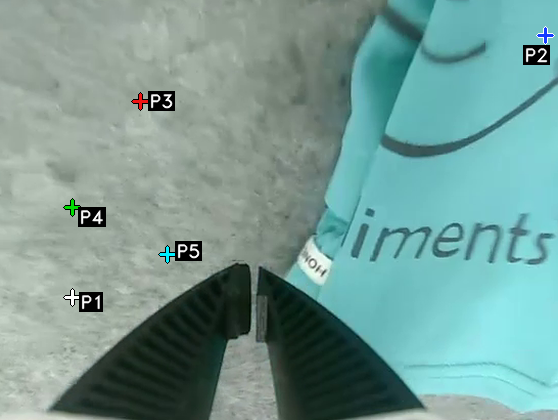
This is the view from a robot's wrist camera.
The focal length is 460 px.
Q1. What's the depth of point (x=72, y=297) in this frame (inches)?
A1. about 7.7 inches

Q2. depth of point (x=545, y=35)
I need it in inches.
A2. about 4.9 inches

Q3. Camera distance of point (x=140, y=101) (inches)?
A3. about 6.0 inches

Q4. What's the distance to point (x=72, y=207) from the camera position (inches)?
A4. about 6.9 inches

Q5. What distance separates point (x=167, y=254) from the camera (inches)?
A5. about 7.2 inches

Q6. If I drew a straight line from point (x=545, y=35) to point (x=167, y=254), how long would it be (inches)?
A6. about 5.7 inches

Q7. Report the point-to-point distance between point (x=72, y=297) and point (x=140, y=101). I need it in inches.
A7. about 3.7 inches

